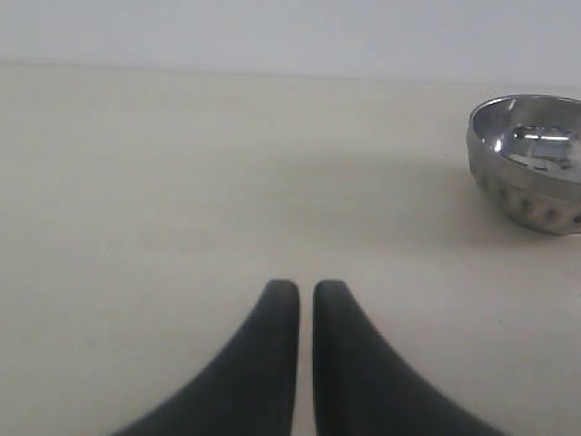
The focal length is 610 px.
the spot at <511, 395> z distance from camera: 326 mm
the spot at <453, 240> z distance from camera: 433 mm
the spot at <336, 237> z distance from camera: 437 mm
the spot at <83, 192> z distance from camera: 483 mm
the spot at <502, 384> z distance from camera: 331 mm
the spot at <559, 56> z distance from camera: 652 mm
